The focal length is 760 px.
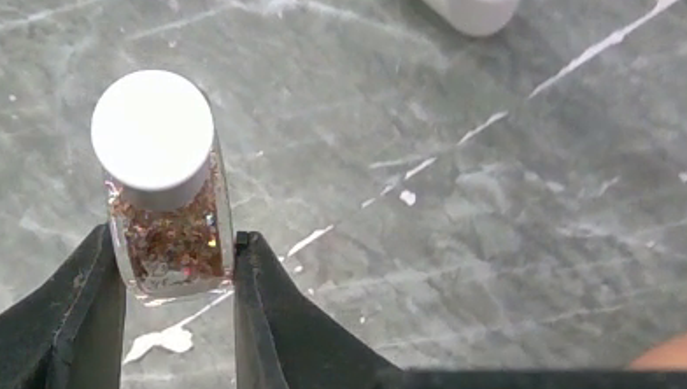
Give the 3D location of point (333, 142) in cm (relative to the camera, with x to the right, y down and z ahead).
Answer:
(-0.6, -2.5, 37.3)

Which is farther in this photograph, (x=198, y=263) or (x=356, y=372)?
(x=198, y=263)

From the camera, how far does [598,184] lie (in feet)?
1.213

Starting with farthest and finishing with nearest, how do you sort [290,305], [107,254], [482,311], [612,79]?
[612,79] → [482,311] → [107,254] → [290,305]

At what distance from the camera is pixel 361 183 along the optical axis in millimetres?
368

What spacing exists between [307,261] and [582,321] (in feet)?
0.396

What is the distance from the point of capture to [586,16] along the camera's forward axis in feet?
1.282

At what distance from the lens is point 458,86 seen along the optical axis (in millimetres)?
381

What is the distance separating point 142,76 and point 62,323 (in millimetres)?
33

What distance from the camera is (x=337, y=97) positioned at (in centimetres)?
37.9

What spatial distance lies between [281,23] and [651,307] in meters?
0.213

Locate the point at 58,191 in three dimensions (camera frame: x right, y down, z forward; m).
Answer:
(-0.143, -0.001, 0.365)

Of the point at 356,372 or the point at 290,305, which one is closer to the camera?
the point at 356,372

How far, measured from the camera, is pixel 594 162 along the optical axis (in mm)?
372

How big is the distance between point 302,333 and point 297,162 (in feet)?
0.916

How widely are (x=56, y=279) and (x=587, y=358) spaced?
0.941ft

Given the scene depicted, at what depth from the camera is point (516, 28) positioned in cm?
38.9

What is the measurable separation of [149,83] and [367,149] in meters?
0.281

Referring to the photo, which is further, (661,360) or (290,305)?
(661,360)

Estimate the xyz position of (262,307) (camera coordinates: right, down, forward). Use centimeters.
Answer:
(-1.1, 1.5, 10.1)

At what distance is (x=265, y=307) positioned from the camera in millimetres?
101

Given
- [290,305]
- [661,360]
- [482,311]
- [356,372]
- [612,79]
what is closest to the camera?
[356,372]

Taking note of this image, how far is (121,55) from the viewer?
38.4 cm
